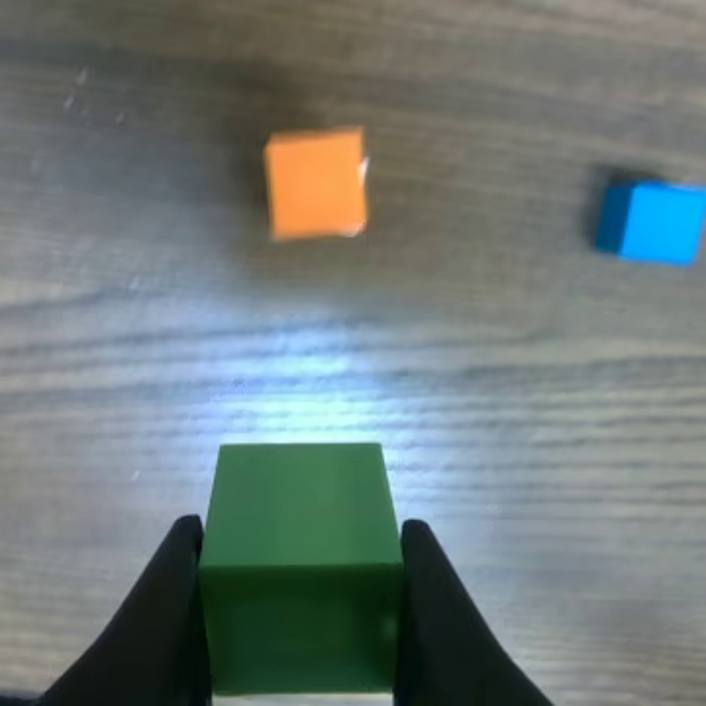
Which object lies further away from the lens, the blue cube @ (x=652, y=218) or the green cube @ (x=299, y=501)?
The blue cube.

I'm about to grab the orange cube @ (x=316, y=185). How wide is it? No need to be exact. Don't use digits.
Thirty millimetres.

Any idea how far the orange cube @ (x=316, y=185) is from the blue cube @ (x=652, y=218)? No need to be exact. Don't use digits.
One hundred twenty-two millimetres.

Can you tell how far the orange cube @ (x=316, y=185) is from the camera? No need to be exact. Don't use digits.
One hundred ninety-eight millimetres.

